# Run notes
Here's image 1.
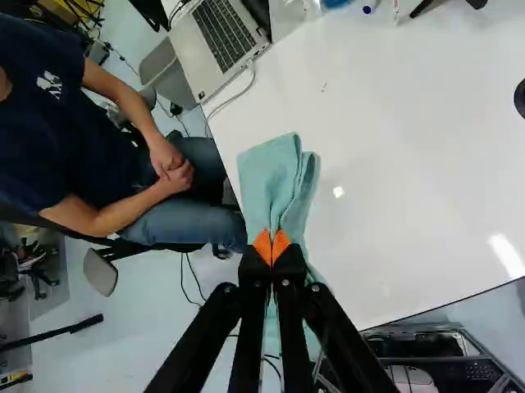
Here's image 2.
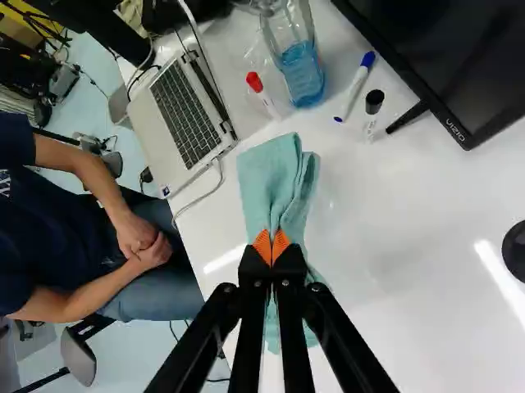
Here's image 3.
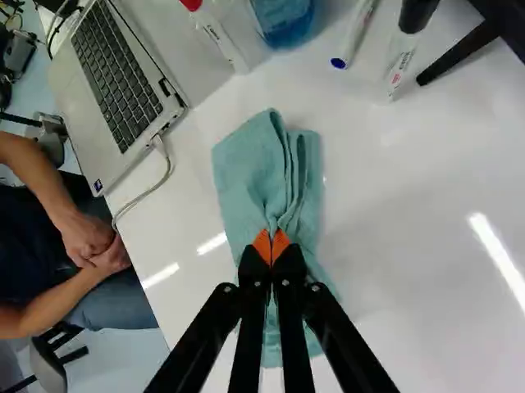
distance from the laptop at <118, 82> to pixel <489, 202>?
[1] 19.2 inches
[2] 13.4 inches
1
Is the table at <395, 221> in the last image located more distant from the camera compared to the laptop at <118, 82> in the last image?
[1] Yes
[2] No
2
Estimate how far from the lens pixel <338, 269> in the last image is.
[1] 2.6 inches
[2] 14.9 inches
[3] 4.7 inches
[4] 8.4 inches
4
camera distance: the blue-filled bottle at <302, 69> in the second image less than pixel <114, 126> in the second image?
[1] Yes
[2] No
1
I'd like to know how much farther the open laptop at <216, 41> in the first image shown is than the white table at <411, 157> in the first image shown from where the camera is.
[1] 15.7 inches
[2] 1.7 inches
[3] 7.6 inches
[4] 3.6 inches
3
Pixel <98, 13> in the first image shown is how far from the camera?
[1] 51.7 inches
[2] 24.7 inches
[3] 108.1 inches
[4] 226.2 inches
3
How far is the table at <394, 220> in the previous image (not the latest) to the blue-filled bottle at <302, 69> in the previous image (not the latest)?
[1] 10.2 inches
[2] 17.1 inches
1
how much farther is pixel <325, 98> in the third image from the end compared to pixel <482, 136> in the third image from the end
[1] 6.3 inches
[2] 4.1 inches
2
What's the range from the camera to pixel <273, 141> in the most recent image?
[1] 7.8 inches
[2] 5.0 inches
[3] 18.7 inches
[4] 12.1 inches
1
